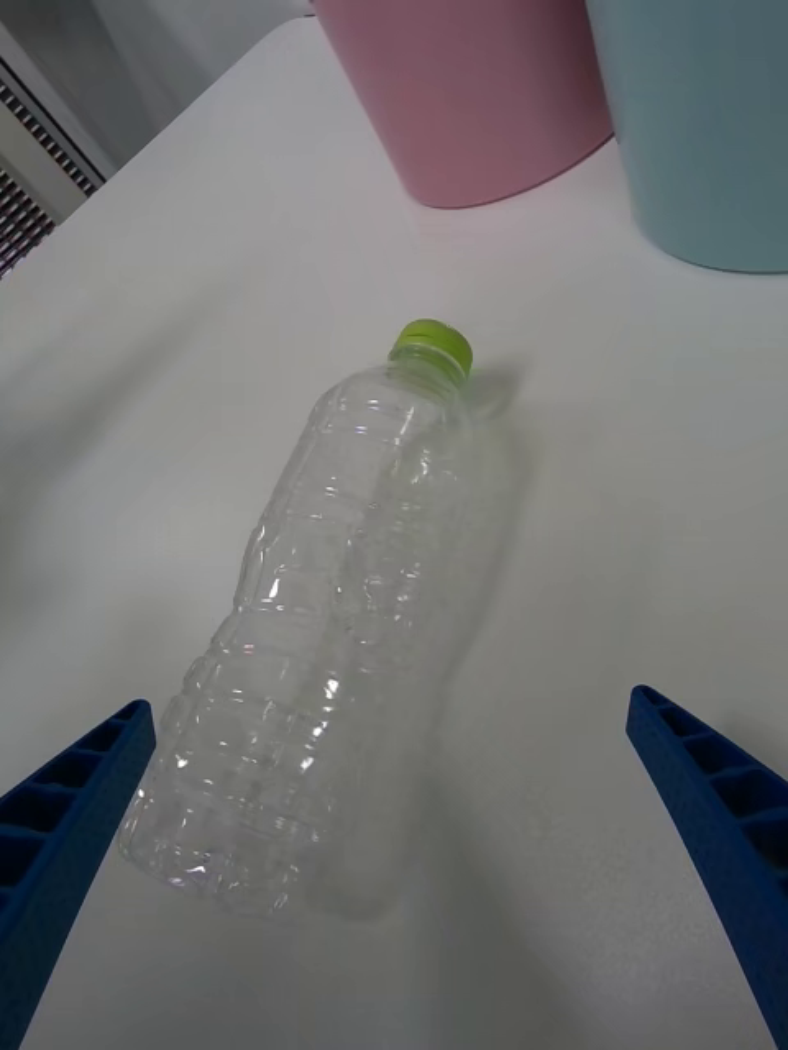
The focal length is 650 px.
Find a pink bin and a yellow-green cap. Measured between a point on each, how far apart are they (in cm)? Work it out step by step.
Pink bin: pixel (455, 104), depth ≈ 31.1 cm
Yellow-green cap: pixel (452, 345), depth ≈ 24.3 cm
Offset in the image plane ≈ 13.8 cm
Depth offset = 31.1 - 24.3 = 6.8 cm
Total distance = sqrt(offset in the image plane^2 + depth offset^2) = sqrt(13.8^2 + 6.8^2) = 15.4 cm
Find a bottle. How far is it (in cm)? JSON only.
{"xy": [278, 763], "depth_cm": 17.8}
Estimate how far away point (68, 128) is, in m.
2.60
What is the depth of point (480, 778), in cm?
19.3
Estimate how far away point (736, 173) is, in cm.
21.6
